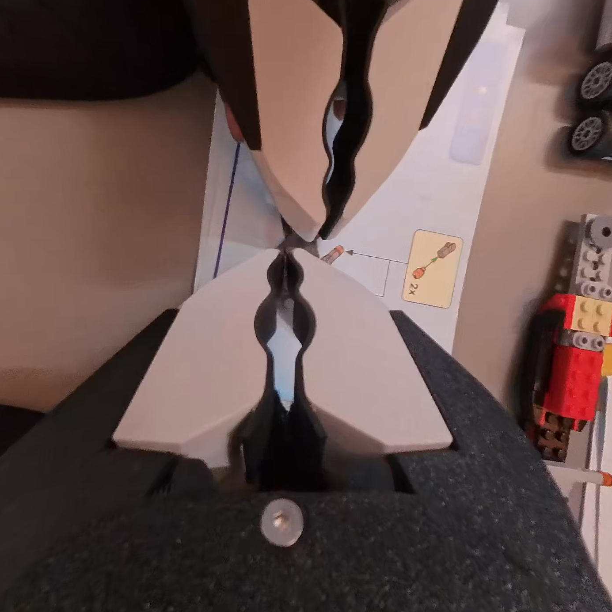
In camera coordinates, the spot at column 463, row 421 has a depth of 7.2 cm.
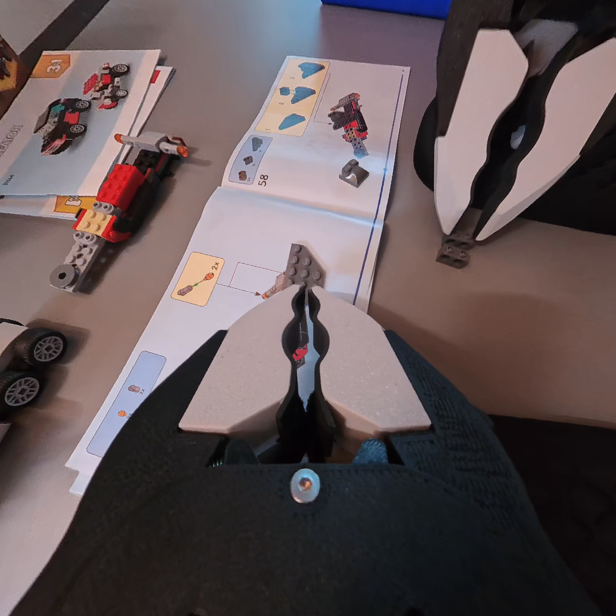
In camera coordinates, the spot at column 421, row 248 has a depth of 17.6 cm.
